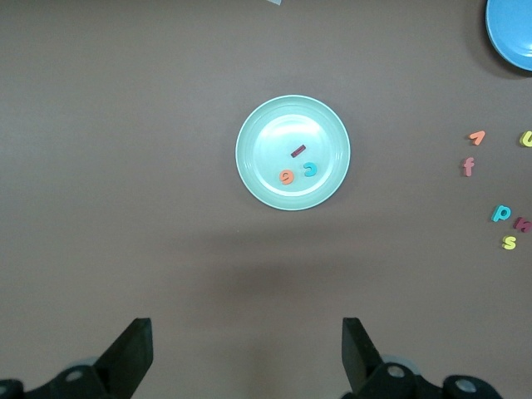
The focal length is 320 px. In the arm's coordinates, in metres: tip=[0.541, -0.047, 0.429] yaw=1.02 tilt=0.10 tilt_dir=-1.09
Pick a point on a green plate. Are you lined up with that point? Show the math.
Green plate: at (293, 151)
Where the gripper would land: (274, 197)
Error right in the image ≈ 0.033 m
Error up in the image ≈ 0.081 m
Image right, in the arm's axes = (cos(yaw), sin(yaw)) = (cos(1.02), sin(1.02)) = (0.523, 0.852)
Image up, in the arm's axes = (-sin(yaw), cos(yaw)) = (-0.852, 0.523)
Move = error right * image right + error up * image up = 0.033 * (0.523, 0.852) + 0.081 * (-0.852, 0.523) = (-0.052, 0.070) m
Target = tip + move = (0.541, -0.047) + (-0.052, 0.070) = (0.489, 0.023) m
Length of the move = sqrt((-0.052)^2 + 0.070^2) = 0.087 m
Lined up (within 0.02 m)? 0.087 >= 0.02, so no
